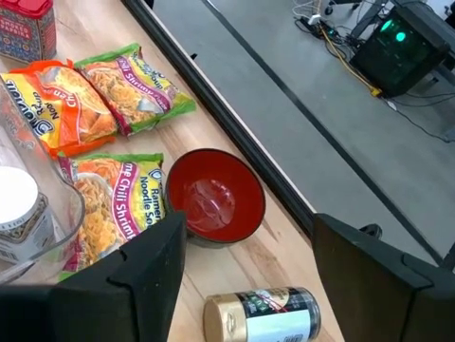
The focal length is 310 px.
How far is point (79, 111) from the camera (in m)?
0.36
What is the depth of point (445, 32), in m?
2.20
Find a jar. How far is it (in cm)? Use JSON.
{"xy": [4, 203], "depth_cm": 21.3}
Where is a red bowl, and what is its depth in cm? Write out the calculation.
Position in the image: (214, 188)
Edge pixels: (187, 153), (244, 237)
Apparent size = √((244 − 187)² + (237 − 153)²) = 102 px
Physical size ≈ 11.2 cm
Depth = focal length × physical size ÷ apparent size = 310 × 11.2 ÷ 102 = 34.0 cm
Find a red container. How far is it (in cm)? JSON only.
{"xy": [20, 19], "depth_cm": 36.1}
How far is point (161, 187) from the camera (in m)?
0.35
